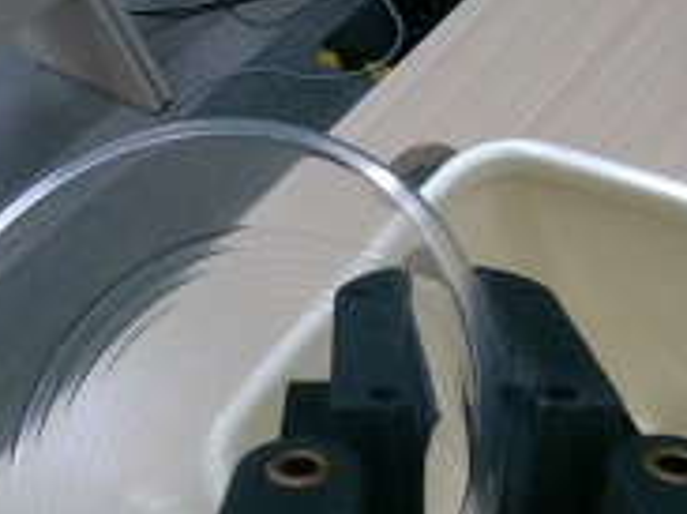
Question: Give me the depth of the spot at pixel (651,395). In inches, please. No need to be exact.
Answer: 12 inches

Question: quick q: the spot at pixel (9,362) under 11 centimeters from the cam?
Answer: nope

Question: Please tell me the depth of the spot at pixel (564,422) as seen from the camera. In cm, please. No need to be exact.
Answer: 8 centimeters

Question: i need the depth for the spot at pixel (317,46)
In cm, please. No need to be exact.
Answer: 180 centimeters

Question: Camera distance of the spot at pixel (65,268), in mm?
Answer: 163 millimeters

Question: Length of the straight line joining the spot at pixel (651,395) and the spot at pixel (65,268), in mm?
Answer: 241 millimeters

